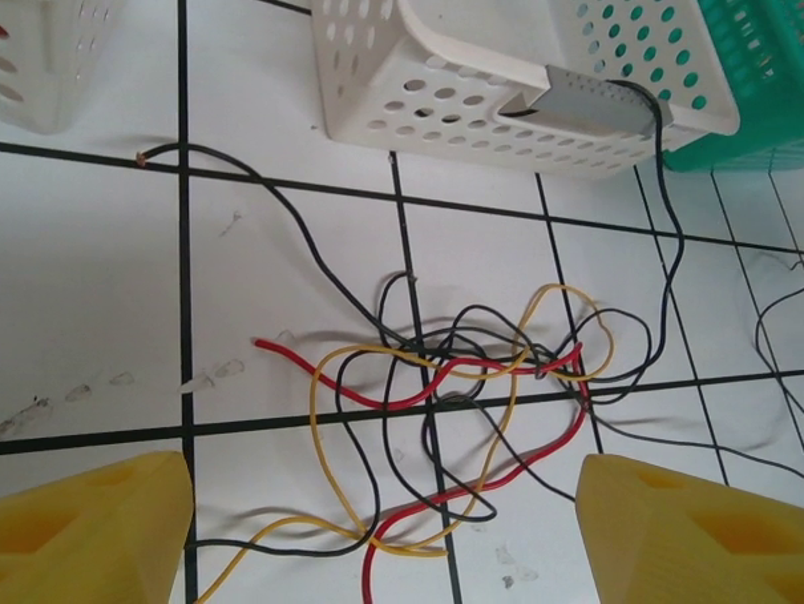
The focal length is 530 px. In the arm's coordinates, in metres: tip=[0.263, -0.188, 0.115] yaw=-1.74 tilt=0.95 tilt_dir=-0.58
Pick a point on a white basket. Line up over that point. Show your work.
White basket: pixel (429, 51)
Spot straight below the gripper: (230, 488)
Gap right in the image ≈ 0.031 m
Gap up in the image ≈ 0.135 m
Image right, in the arm's axes = (cos(yaw), sin(yaw)) = (cos(-1.74), sin(-1.74)) = (-0.168, -0.986)
Image up, in the arm's axes = (-sin(yaw), cos(yaw)) = (0.986, -0.168)
Move = gap right × image right + gap up × image up = 0.031 × (-0.168, -0.986) + 0.135 × (0.986, -0.168) = (0.128, -0.053) m
Goal = tip + move = (0.263, -0.188) + (0.128, -0.053) = (0.391, -0.241) m
Distance to move = √(0.128² + (-0.053)²) = 0.139 m
Lined up to begin with (within 0.02 m)? 0.139 ≥ 0.02, so no
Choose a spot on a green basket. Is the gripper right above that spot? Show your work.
Green basket: pixel (752, 4)
Spot straight below the gripper: (230, 488)
Gap right in the image ≈ 0.241 m
Gap up in the image ≈ 0.255 m
Image right, in the arm's axes = (cos(yaw), sin(yaw)) = (cos(-1.74), sin(-1.74)) = (-0.168, -0.986)
Image up, in the arm's axes = (-sin(yaw), cos(yaw)) = (0.986, -0.168)
Move = gap right × image right + gap up × image up = 0.241 × (-0.168, -0.986) + 0.255 × (0.986, -0.168) = (0.211, -0.280) m
Goal = tip + move = (0.263, -0.188) + (0.211, -0.280) = (0.474, -0.468) m
Distance to move = √(0.211² + (-0.280)²) = 0.351 m
Lined up (within 0.02 m)? 0.351 ≥ 0.02, so no
